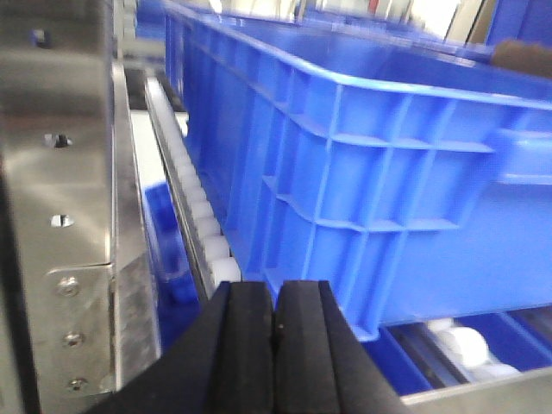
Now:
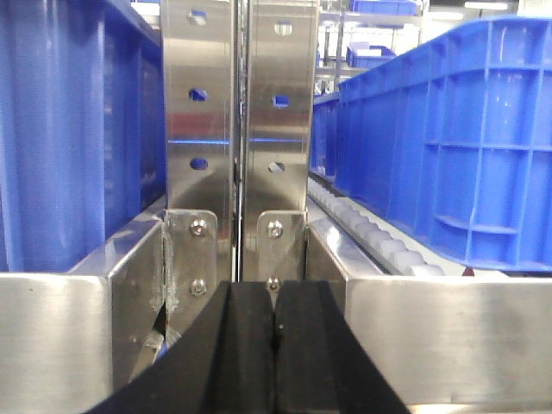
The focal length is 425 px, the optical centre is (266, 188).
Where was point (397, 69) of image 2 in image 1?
[245, 53]
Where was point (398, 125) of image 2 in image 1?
[243, 126]
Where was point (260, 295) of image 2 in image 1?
on the gripper
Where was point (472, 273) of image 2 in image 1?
hidden
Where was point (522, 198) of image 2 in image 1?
[350, 274]
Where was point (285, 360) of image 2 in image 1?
on the gripper
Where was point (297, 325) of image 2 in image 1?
on the gripper
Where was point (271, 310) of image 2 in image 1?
on the gripper
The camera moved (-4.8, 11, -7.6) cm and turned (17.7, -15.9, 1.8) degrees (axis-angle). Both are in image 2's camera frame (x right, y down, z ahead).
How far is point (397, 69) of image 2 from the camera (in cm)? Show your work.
In image 1: (245, 53)
Lens distortion: small
Corrected for the turn = (245, 53) rotated by (-17.7, 15.9, -1.8) degrees = (362, 187)
Shift in y = 187 - 69 = 118 px
Pixels from centre = 187 - 188 = -1 px
Depth = (focal length × move down - pixels from centre × move ahead) / shift = (425 × 11 - (-1) × (-7.6)) / 118 = (4675 - 7.6) / 118 = 4667.4 / 118 = 39.6 cm
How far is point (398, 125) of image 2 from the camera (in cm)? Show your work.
In image 1: (243, 126)
Lens distortion: small
Corrected for the turn = (243, 126) rotated by (-17.7, 15.9, -1.8) degrees = (364, 258)
Shift in y = 258 - 125 = 133 px
Pixels from centre = 258 - 188 = 70 px
Depth = (focal length × move down - pixels from centre × move ahead) / shift = (425 × 11 - 70 × (-7.6)) / 133 = (4675 - (-532)) / 133 = 5207 / 133 = 39.2 cm
